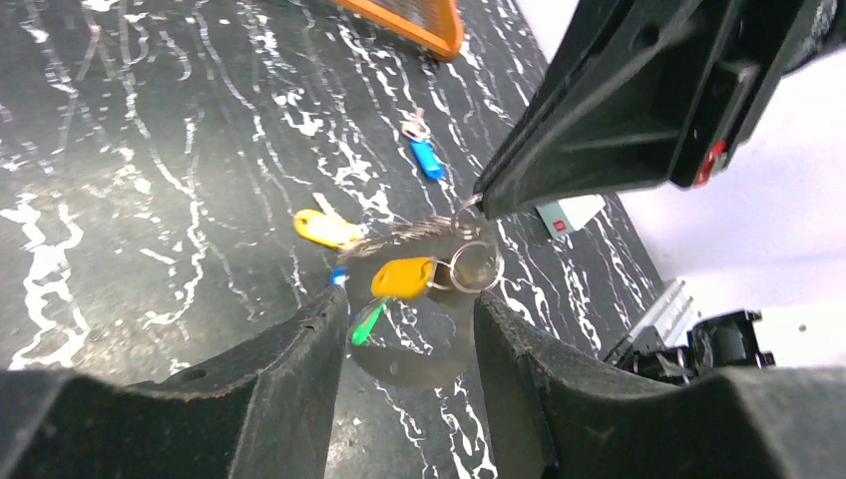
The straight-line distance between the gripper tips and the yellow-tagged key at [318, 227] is 7.4 inches.
